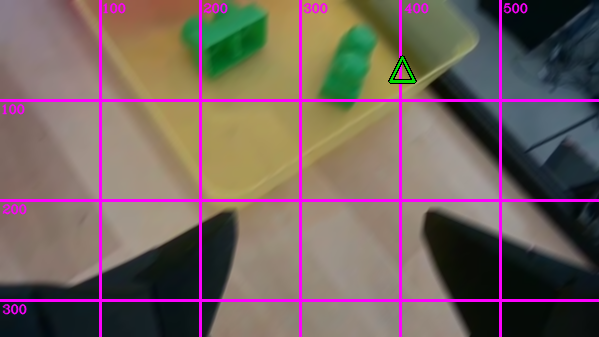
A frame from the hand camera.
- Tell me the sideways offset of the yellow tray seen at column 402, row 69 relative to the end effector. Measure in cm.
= 9.1 right
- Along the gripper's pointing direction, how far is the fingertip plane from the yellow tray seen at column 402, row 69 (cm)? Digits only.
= 22.3
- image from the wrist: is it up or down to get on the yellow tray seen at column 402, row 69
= up
